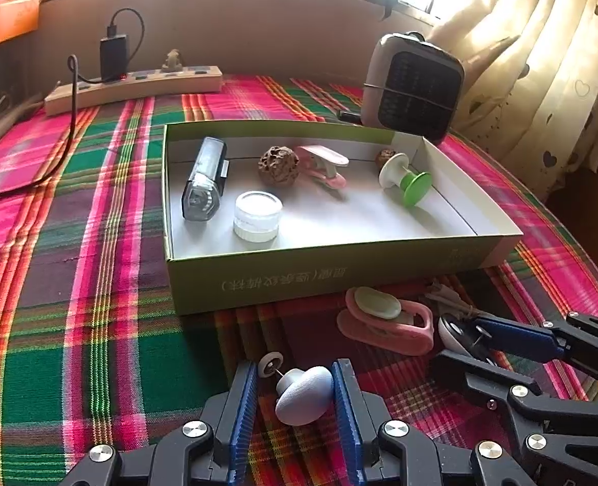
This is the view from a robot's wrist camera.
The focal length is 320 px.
Which one's further back, the desk seen at x=38, y=299 or the pale blue knob seen at x=305, y=395? The desk
Where along the depth axis is the surface at x=186, y=197, counting from the camera? 0.168 meters
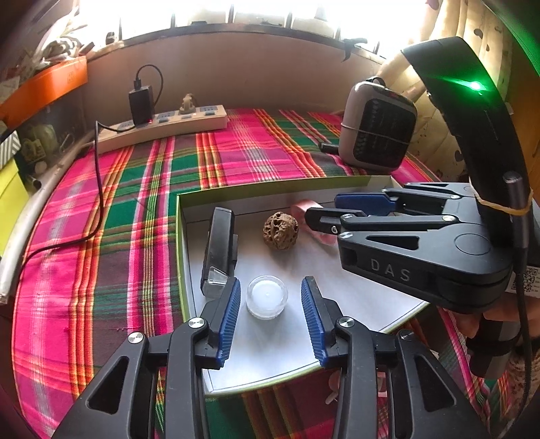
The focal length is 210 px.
Which one's further back, the walnut seen at x=280, y=230 or the small heater seen at x=375, y=132? The small heater
Where along the depth axis is the surface at x=272, y=186, counting from the camera? 0.181 meters
